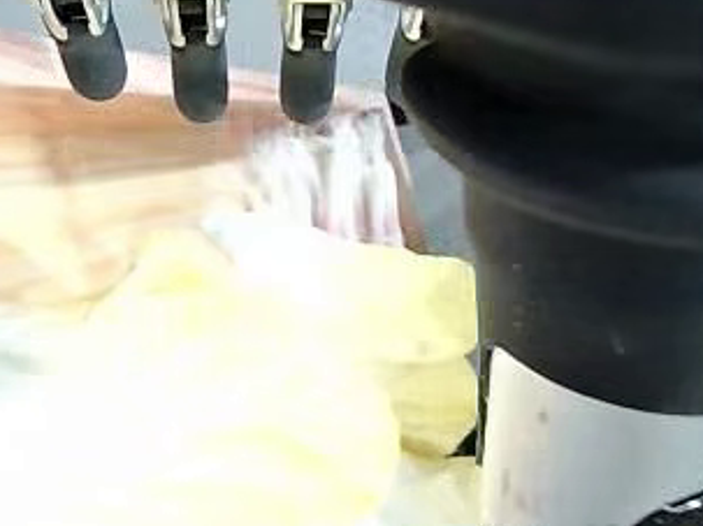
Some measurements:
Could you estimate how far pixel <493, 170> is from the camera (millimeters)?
64
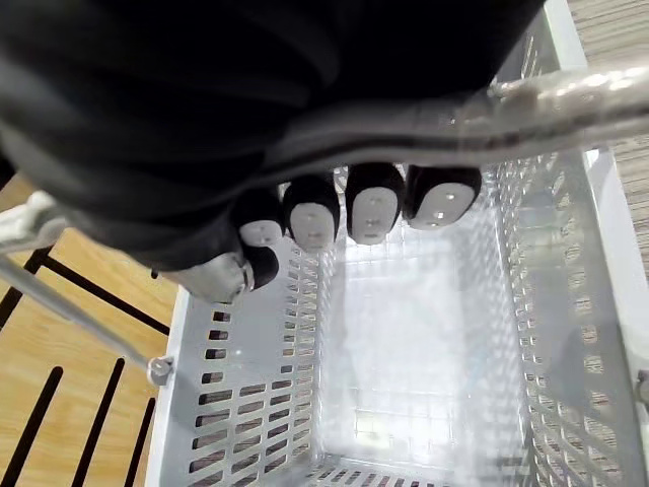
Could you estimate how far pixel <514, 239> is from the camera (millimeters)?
266
